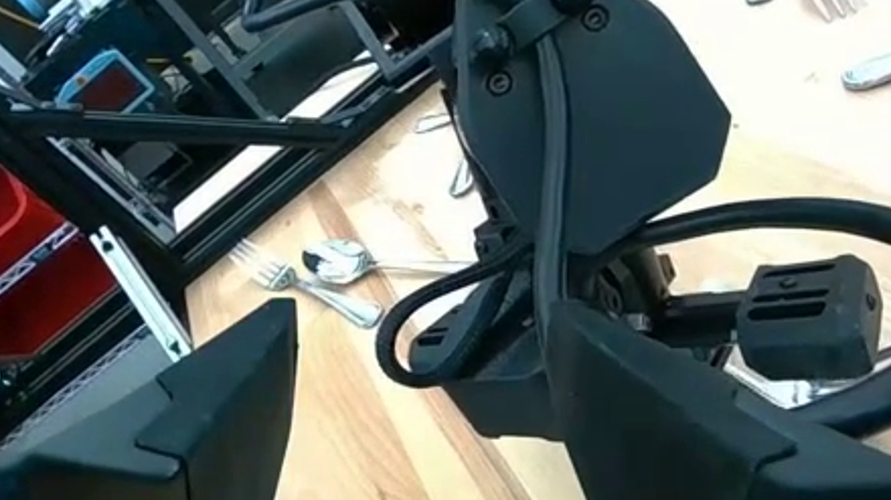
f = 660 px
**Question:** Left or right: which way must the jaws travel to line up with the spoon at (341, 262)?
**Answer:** left

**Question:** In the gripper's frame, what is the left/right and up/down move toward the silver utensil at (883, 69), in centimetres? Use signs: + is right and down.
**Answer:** 28.0, -0.1

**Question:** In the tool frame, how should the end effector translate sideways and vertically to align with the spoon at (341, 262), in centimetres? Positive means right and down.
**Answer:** -2.9, 16.7

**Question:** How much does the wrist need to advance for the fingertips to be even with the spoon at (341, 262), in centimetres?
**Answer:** 37.5

